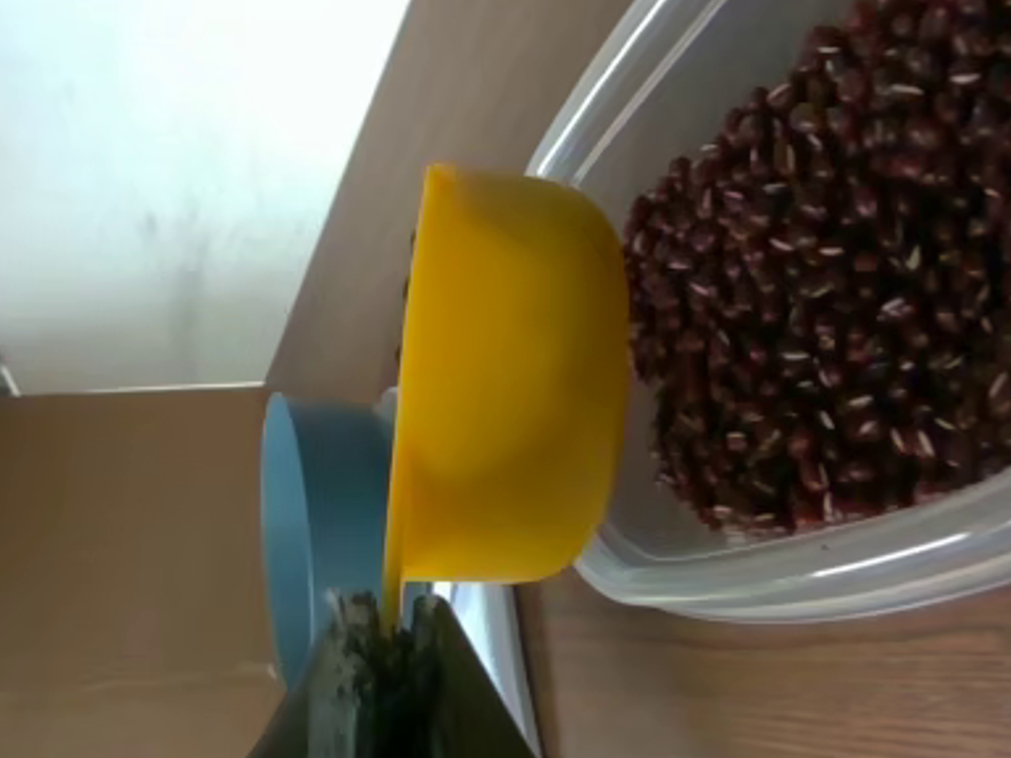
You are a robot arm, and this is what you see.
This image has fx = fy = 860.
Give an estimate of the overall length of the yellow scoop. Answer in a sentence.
At its longest, the yellow scoop measures roughly 5.2 cm.
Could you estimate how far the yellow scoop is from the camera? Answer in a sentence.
The depth of the yellow scoop is 10.2 cm.
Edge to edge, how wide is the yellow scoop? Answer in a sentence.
The estimated width of the yellow scoop is 2.8 cm.
